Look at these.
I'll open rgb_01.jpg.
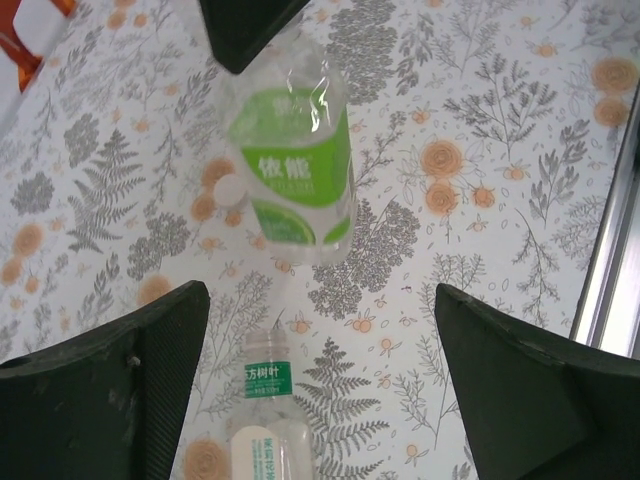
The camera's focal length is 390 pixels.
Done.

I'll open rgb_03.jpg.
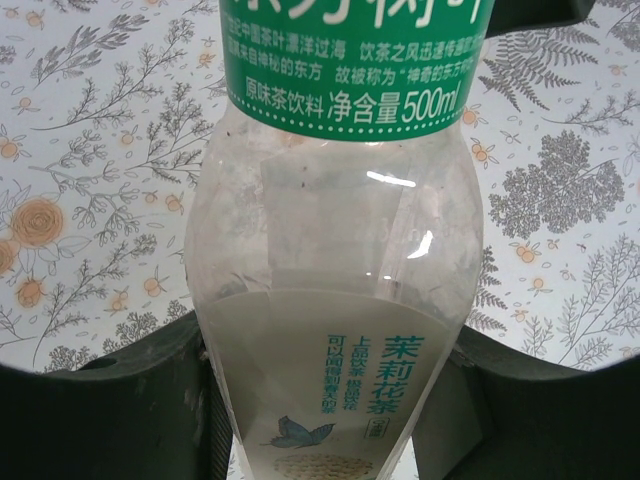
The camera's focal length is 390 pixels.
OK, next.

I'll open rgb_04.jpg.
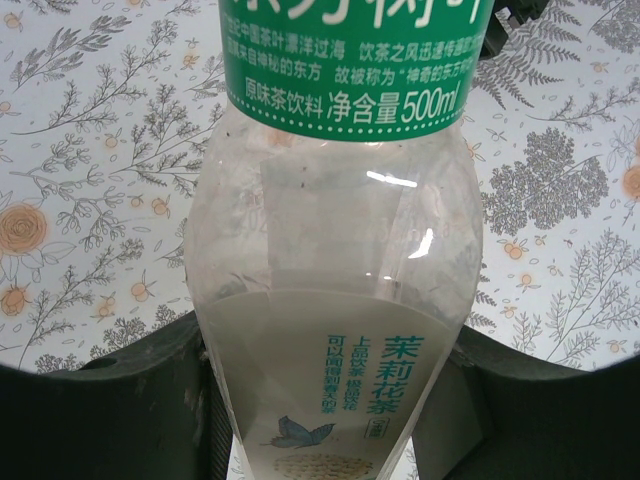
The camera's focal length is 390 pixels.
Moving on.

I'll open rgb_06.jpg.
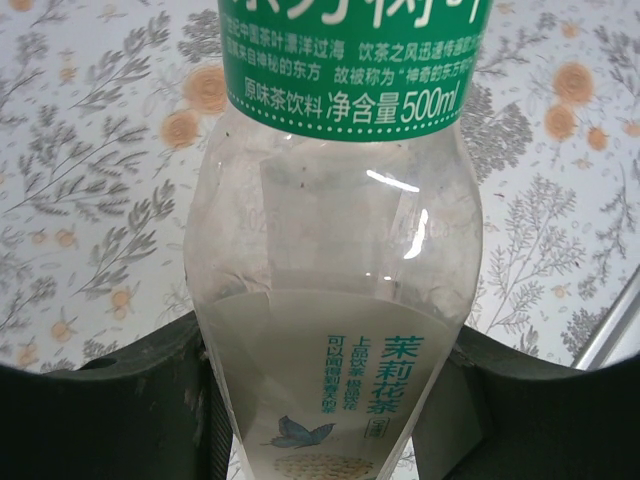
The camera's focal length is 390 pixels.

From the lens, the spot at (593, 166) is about 0.351 m away.
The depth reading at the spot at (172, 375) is 0.076 m.
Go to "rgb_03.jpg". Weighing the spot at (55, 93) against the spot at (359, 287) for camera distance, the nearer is the spot at (359, 287).
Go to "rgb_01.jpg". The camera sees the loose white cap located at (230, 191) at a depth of 0.416 m.
